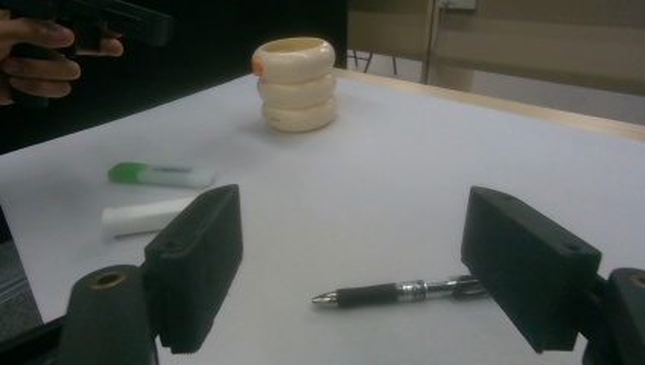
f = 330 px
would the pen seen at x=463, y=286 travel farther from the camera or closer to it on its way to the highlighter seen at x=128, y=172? farther
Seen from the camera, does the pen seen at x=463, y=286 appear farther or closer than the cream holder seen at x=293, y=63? closer
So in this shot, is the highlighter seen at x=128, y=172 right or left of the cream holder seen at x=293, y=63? left
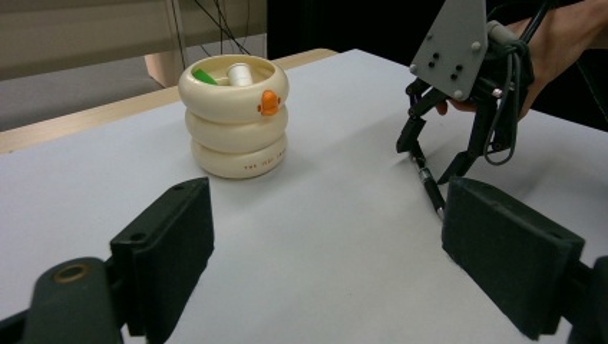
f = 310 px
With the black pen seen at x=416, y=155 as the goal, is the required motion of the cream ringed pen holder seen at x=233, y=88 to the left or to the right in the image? right
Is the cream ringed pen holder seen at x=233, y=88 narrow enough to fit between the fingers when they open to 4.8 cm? nope
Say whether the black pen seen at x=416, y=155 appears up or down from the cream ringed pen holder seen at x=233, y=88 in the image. down
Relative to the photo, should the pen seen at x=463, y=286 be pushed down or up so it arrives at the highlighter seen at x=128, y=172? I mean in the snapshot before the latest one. up
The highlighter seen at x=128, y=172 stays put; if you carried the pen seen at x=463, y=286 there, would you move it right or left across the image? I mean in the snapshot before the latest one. left
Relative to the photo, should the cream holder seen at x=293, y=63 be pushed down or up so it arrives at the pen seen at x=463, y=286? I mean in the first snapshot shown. down
